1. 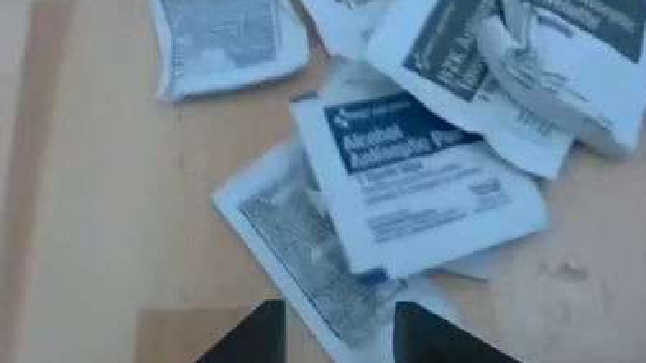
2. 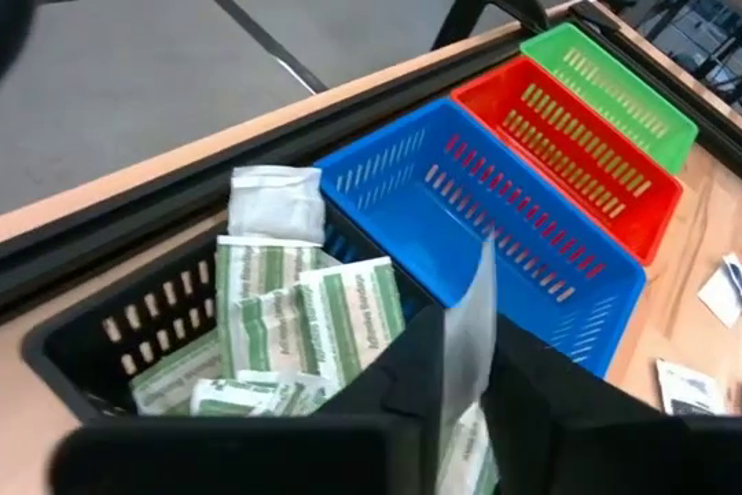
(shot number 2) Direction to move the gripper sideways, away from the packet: right.
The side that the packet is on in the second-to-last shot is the right.
